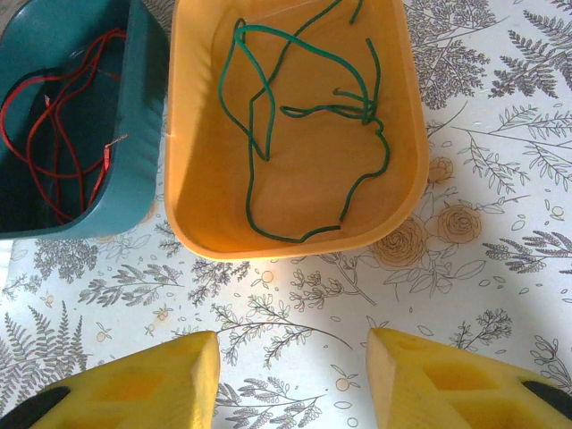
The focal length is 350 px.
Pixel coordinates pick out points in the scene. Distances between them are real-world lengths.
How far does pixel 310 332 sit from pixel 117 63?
33.8 cm

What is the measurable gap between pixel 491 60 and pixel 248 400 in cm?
29.8

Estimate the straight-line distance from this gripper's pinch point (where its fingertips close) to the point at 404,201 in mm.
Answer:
112

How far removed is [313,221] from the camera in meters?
0.258

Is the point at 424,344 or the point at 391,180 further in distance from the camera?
the point at 391,180

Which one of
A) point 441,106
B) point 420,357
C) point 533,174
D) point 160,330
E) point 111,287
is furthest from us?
point 111,287

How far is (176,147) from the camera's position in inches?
9.50

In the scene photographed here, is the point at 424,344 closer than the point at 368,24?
Yes

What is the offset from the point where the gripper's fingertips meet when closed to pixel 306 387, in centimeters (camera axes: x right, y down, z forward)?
(1.1, 8.1, 14.1)

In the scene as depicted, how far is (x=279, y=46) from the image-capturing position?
0.304m

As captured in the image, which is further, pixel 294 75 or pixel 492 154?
pixel 294 75

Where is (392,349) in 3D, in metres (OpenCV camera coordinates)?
(0.023, 0.030, 0.076)

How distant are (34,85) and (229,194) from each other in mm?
257

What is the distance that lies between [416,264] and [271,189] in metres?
0.120

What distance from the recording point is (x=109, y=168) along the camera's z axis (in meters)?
0.251

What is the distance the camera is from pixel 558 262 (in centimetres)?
20.6

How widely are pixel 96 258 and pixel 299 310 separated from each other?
0.657 feet

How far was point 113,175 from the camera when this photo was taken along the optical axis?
25.4cm

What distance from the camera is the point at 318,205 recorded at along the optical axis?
0.259m

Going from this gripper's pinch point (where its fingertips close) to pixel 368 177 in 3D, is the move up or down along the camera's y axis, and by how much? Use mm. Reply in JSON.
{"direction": "up", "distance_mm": 62}

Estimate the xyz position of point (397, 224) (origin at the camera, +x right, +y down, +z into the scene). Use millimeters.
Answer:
(56, 5, 179)

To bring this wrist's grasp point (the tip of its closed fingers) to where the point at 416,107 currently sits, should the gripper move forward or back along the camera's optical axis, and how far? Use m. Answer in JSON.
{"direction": "forward", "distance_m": 0.096}

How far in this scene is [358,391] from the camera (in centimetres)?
22.4

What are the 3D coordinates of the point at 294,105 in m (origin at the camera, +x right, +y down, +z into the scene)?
(0.005, -0.090, 0.287)

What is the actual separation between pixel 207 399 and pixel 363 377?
0.170 metres

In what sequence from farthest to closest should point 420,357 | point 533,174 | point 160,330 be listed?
point 160,330, point 533,174, point 420,357

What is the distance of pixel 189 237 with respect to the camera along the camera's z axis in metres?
0.219
